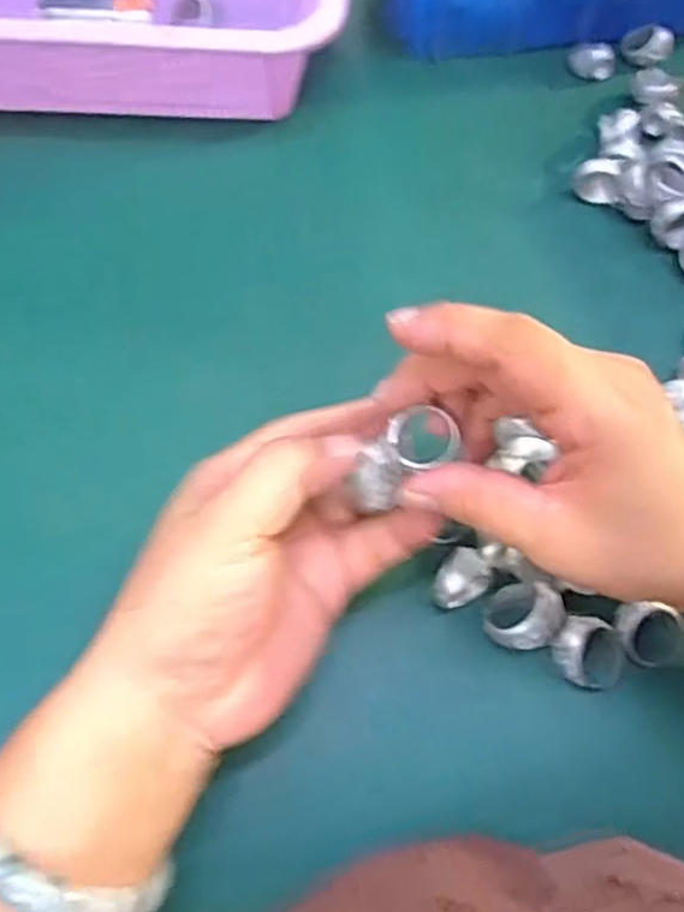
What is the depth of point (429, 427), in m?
0.254
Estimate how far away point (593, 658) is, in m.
0.295
